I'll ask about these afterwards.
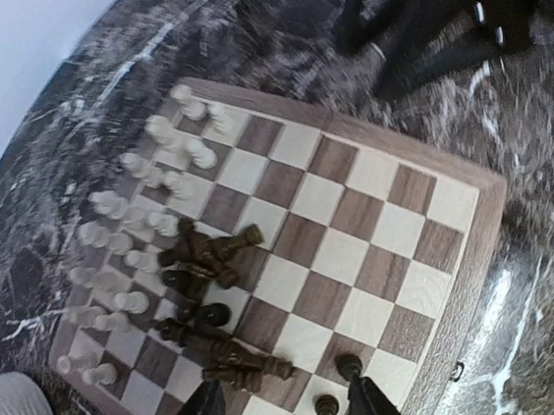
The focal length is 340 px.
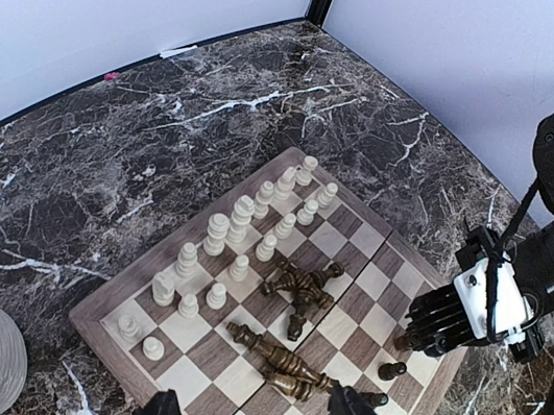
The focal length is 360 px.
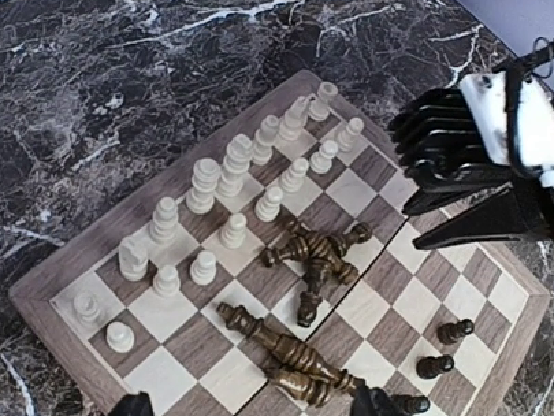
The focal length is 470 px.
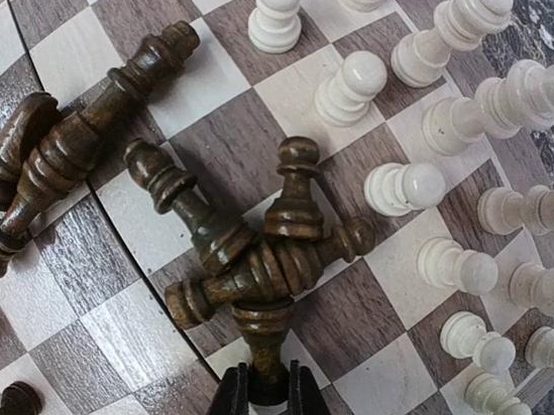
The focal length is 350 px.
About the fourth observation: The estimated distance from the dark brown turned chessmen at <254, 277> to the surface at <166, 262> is 30 millimeters.
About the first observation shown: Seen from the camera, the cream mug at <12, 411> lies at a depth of 191 millimeters.
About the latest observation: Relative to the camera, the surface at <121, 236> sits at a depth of 97 millimeters.
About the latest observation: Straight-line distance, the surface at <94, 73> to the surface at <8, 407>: 120 millimeters.
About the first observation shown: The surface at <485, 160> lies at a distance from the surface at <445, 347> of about 151 millimeters.
